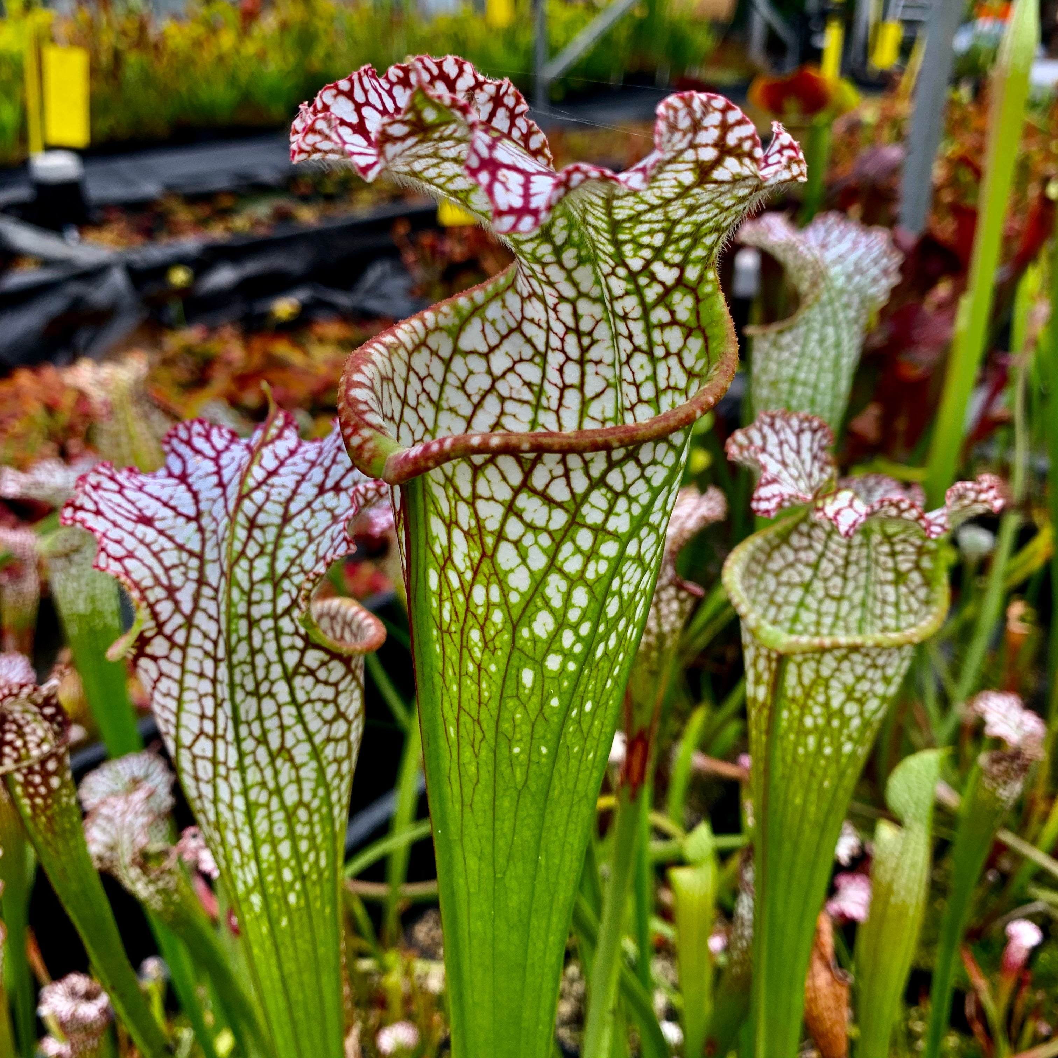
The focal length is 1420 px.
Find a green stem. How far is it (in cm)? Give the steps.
Location: (1002, 549)
Opposite edges: (948, 736), (1027, 352)
Size in pixels = √((1027 - 948)² + (736 - 352)²) = 392 px
Actual size ≈ 14.2 cm
Depth = focal length × actual size / size in pixels = 1420 × 14.2 / 392 = 51.4 cm
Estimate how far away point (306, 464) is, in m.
0.300
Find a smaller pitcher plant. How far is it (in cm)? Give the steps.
Location: (821, 314)
Opposite edges: (798, 409), (838, 213)
Size in pixels = √((838 - 798)² + (409 - 213)²) = 200 px
Actual size ≈ 5.9 cm
Depth = focal length × actual size / size in pixels = 1420 × 5.9 / 200 = 41.9 cm
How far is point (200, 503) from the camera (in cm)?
30.0
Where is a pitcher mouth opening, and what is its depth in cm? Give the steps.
Location: (493, 443)
Opposite edges: (347, 443), (725, 393)
Size in pixels = √((725 - 347)² + (443 - 393)²) = 381 px
Actual size ≈ 6.8 cm
Depth = focal length × actual size / size in pixels = 1420 × 6.8 / 381 = 25.3 cm
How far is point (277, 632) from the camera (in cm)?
29.4
